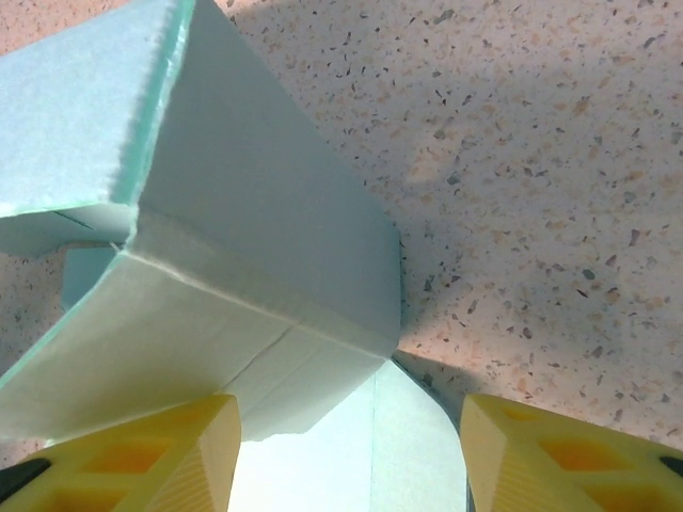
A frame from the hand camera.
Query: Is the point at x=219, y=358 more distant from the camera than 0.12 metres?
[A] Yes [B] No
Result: B
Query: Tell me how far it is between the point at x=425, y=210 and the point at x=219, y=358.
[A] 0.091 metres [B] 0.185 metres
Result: A
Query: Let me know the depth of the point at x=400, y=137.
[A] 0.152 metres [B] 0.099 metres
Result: A
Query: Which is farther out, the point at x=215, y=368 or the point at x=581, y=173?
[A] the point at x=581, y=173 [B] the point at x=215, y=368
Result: A
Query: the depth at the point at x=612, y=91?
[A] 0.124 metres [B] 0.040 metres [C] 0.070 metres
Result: A
